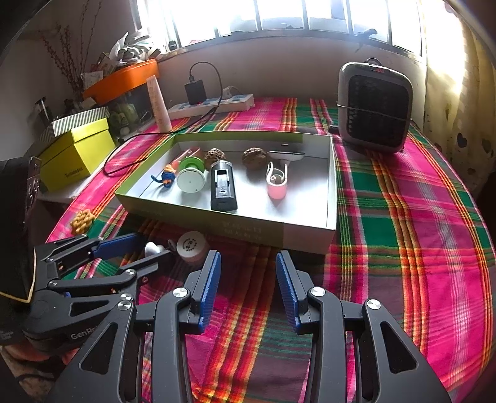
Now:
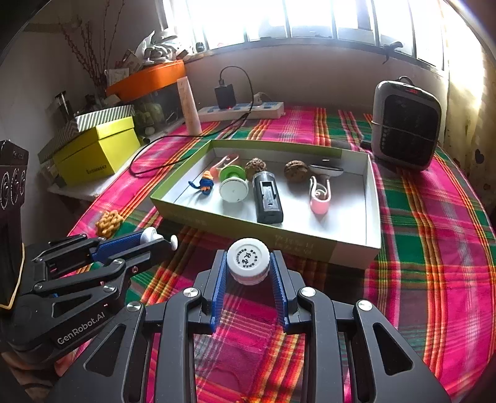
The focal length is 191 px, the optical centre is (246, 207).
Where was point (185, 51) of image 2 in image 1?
[158, 50]
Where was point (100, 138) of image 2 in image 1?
[75, 141]
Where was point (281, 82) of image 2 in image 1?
[252, 75]
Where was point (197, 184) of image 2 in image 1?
[160, 178]
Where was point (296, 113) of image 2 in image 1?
[266, 104]
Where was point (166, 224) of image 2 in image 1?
[131, 218]
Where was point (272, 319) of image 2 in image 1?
[223, 307]
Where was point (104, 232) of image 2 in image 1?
[77, 230]
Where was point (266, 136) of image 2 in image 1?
[232, 127]
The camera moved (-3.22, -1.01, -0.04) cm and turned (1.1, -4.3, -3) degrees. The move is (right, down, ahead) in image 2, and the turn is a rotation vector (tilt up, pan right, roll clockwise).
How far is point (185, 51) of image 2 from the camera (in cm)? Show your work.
Same point in image 1: (158, 50)
Lens distortion: too large to triangulate
Estimated depth ≈ 45.1 cm
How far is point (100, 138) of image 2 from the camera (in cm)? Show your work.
Same point in image 1: (75, 141)
Lens distortion: too large to triangulate
Estimated depth ≈ 31.6 cm
